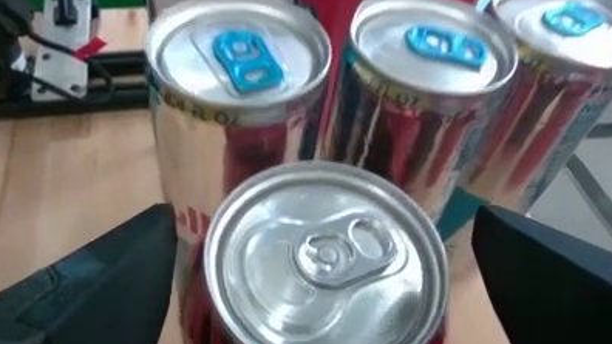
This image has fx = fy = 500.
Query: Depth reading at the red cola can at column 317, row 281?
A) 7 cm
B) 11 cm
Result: B
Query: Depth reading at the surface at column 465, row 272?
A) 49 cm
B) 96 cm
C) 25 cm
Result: C
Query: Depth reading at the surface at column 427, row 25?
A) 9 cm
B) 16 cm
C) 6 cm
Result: B
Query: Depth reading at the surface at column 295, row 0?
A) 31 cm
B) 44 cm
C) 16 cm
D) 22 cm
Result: D
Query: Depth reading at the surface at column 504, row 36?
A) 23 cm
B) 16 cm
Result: B
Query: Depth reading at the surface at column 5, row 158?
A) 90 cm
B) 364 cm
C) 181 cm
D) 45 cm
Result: D
